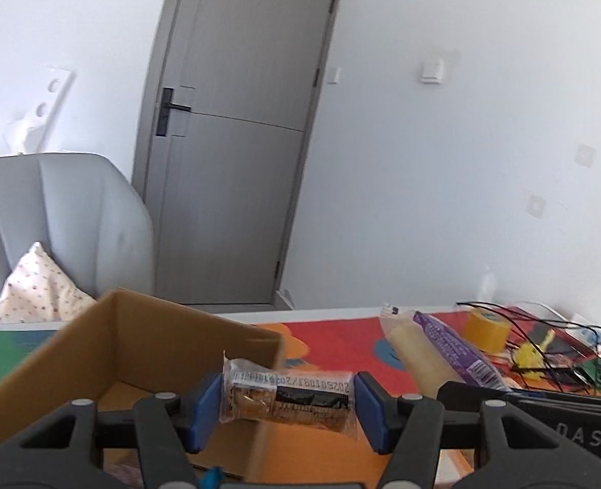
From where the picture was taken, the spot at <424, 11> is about 1.25 m away.
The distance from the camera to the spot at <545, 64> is 0.83 m.
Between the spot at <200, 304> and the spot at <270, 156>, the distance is 0.89 m.
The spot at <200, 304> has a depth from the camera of 2.07 m.
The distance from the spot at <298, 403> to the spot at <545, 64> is 1.14 m.
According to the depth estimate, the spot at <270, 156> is 1.97 m from the camera.
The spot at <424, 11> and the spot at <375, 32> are 0.32 m apart.
